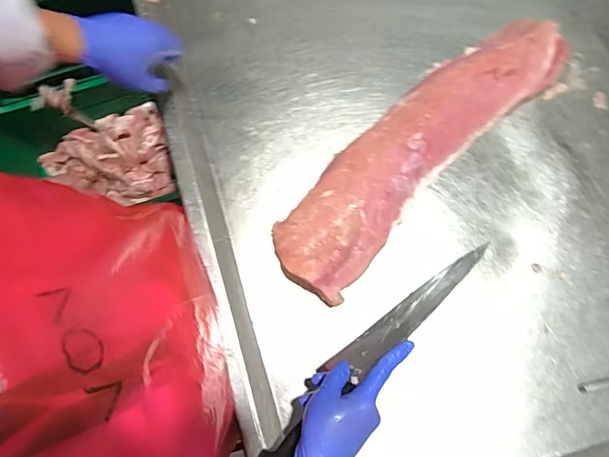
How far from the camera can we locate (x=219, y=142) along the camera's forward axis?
0.655 meters

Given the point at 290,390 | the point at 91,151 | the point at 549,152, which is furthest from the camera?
the point at 91,151

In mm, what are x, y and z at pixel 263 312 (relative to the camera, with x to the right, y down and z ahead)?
(-58, 120, 613)

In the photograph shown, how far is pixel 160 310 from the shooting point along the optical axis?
14.17 inches

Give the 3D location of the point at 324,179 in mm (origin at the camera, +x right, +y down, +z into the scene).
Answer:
(27, -68, 599)

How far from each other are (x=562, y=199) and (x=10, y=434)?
0.680 m

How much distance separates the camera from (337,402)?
45.3 centimetres

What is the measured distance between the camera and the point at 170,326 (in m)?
0.361

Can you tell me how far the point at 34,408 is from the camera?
0.218m

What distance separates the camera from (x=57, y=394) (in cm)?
23.2

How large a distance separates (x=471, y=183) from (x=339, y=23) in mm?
334

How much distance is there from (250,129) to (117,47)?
0.715 feet

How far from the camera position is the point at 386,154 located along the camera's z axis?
0.593 meters

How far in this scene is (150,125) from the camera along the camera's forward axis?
1.160m

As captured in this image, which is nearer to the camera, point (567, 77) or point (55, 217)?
point (55, 217)

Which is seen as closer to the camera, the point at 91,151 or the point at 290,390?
the point at 290,390

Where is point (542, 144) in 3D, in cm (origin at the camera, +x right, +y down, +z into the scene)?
(35.8, -12.6, 64.7)

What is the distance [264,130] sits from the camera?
663 mm

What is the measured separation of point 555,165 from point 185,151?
54.7cm

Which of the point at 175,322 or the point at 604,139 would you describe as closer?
the point at 175,322

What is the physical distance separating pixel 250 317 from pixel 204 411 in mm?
258

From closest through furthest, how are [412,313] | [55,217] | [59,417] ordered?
[59,417], [55,217], [412,313]

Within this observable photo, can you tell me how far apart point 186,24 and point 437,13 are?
16.23 inches
